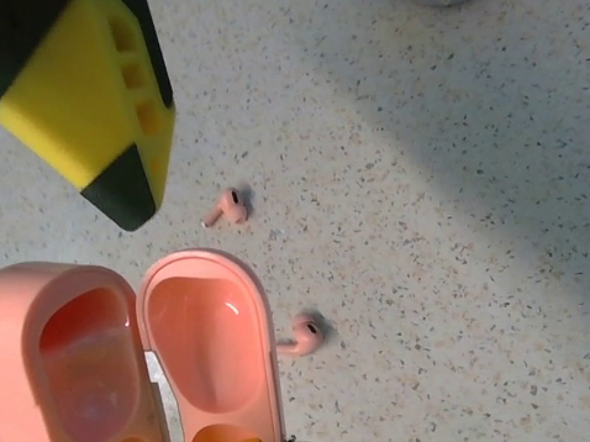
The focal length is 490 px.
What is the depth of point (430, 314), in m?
0.26
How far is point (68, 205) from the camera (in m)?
0.37
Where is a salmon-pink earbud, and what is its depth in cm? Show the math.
Pixel: (309, 336)
Endpoints: (292, 355), (314, 320)
Apparent size = √((314 − 292)² + (355 − 320)²) = 41 px
Actual size ≈ 2.3 cm
Depth = focal length × actual size / apparent size = 490 × 2.3 / 41 = 27.5 cm
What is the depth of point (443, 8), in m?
0.30
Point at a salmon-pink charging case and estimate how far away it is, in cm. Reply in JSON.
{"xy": [57, 333], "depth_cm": 8.8}
